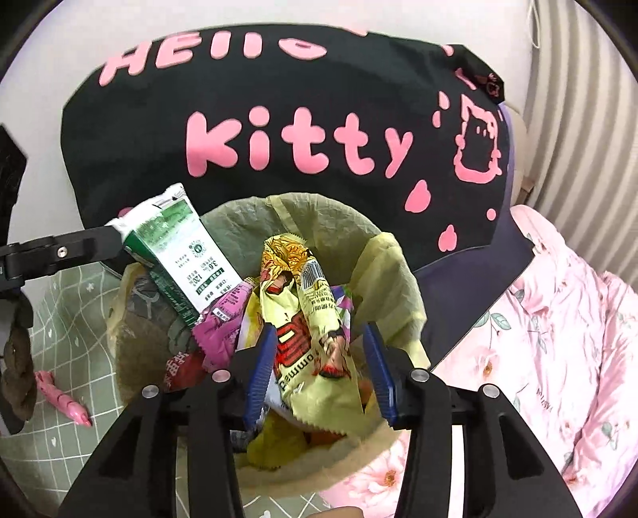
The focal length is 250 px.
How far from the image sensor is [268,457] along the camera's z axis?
0.103m

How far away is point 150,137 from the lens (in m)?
0.174

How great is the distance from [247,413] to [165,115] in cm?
25.4

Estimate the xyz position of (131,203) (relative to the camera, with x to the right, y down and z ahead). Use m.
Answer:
(-0.191, -0.067, 0.194)

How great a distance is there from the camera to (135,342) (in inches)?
5.83

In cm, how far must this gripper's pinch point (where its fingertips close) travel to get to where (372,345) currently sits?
3.5

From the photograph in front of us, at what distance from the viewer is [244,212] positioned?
0.671 feet

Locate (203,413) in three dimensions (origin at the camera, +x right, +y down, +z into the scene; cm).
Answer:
(-3.4, 4.3, 5.9)

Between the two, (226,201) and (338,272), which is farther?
(226,201)

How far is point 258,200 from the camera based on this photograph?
0.678 feet

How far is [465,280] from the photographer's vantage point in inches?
20.08

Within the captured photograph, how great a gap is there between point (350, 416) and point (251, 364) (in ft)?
0.183

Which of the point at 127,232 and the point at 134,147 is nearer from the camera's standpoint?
the point at 127,232

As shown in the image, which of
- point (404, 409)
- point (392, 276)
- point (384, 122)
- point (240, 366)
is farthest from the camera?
point (384, 122)

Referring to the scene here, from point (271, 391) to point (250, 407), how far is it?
5.0 centimetres

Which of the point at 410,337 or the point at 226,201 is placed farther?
the point at 226,201

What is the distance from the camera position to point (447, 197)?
17.84 inches

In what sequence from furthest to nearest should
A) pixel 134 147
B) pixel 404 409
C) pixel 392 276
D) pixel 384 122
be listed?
pixel 384 122 → pixel 134 147 → pixel 392 276 → pixel 404 409

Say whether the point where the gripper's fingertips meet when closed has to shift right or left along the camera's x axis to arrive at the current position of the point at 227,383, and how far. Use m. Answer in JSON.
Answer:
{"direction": "left", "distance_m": 0.032}

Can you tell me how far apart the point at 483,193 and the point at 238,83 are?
62.3 cm

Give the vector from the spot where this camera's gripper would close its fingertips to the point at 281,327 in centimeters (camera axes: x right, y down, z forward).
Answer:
(-2.3, -0.1, 1.7)

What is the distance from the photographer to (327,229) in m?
0.193

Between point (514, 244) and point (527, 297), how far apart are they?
0.570 feet

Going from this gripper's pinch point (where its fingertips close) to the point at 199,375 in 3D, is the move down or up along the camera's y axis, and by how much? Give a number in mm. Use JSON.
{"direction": "down", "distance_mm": 50}

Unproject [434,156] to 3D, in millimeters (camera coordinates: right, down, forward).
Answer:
(196, -188, 351)

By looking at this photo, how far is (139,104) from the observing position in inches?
6.23

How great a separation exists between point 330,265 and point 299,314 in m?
0.061
